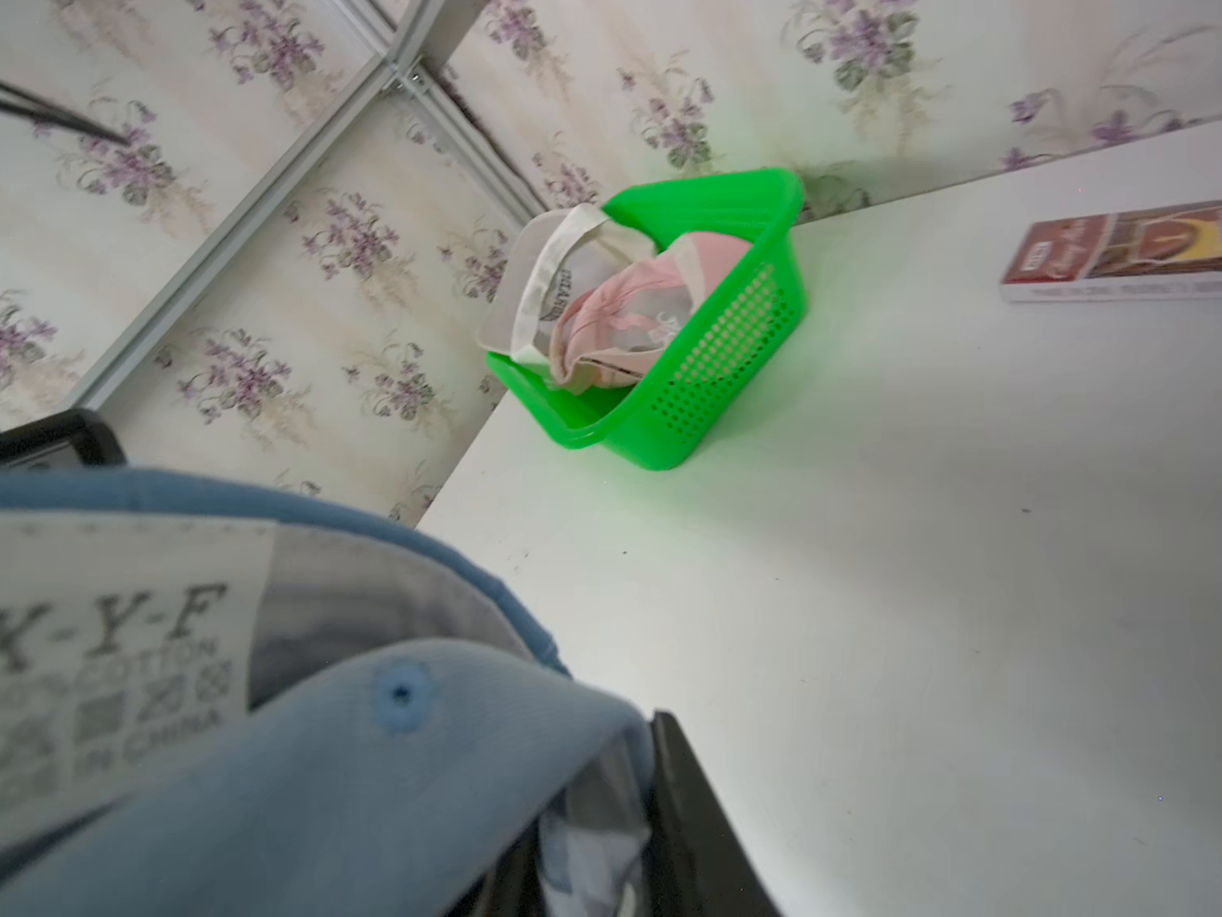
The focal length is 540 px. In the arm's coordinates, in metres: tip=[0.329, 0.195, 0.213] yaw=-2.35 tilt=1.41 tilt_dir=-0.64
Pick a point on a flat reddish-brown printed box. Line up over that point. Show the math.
Flat reddish-brown printed box: at (1169, 248)
Going straight down, the gripper lands at: (582, 740)
Gap right in the picture: about 0.222 m
Gap up in the picture: about 0.226 m
Picture right, in the arm's axes = (cos(yaw), sin(yaw)) = (cos(-2.35), sin(-2.35)) = (-0.703, -0.711)
Picture up, in the arm's axes = (-sin(yaw), cos(yaw)) = (0.711, -0.703)
Move = gap right * picture right + gap up * picture up = 0.222 * (-0.703, -0.711) + 0.226 * (0.711, -0.703) = (0.005, -0.317) m
Goal = tip + move = (0.329, 0.195) + (0.005, -0.317) = (0.334, -0.122) m
Distance to move = sqrt(0.005^2 + (-0.317)^2) = 0.317 m
Lined up to begin with (within 0.02 m)? 0.317 >= 0.02, so no
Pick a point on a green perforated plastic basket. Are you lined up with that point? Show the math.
Green perforated plastic basket: at (736, 353)
Going straight down, the gripper lands at: (582, 740)
Gap right in the picture: about 0.011 m
Gap up in the picture: about 0.326 m
Picture right, in the arm's axes = (cos(yaw), sin(yaw)) = (cos(-2.35), sin(-2.35)) = (-0.703, -0.711)
Picture up, in the arm's axes = (-sin(yaw), cos(yaw)) = (0.711, -0.703)
Move = gap right * picture right + gap up * picture up = 0.011 * (-0.703, -0.711) + 0.326 * (0.711, -0.703) = (0.224, -0.237) m
Goal = tip + move = (0.329, 0.195) + (0.224, -0.237) = (0.553, -0.042) m
Distance to move = sqrt(0.224^2 + (-0.237)^2) = 0.326 m
Lined up (within 0.02 m)? 0.326 >= 0.02, so no
